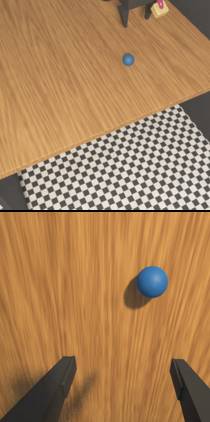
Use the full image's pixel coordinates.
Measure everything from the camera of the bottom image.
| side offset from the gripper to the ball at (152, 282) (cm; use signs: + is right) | 3.5 |
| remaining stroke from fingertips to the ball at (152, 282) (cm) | 11.5 |
